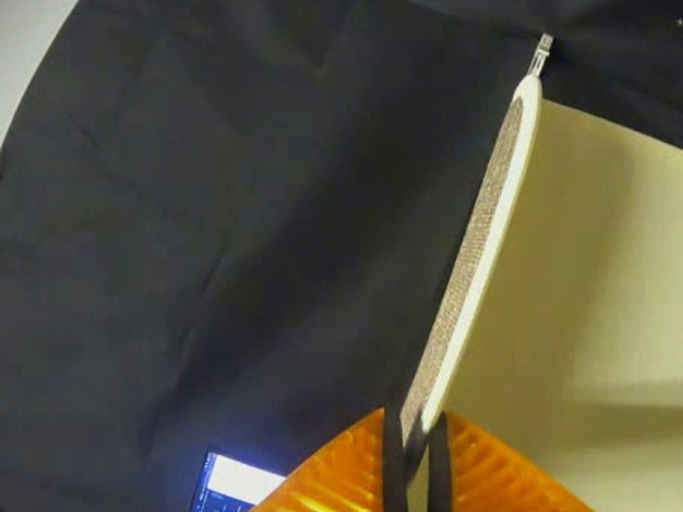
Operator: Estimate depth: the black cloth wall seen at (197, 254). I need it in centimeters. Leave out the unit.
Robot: 89.4
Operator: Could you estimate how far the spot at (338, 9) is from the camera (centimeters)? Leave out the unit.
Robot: 90.7
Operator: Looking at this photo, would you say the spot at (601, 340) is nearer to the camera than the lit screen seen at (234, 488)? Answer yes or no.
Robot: Yes.
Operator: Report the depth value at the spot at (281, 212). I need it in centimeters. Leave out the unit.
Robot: 86.8
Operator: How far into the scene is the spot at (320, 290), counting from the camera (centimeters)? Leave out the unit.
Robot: 85.8
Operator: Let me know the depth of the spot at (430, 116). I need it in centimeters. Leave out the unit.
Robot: 85.5
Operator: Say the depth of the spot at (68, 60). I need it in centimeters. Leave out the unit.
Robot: 98.0
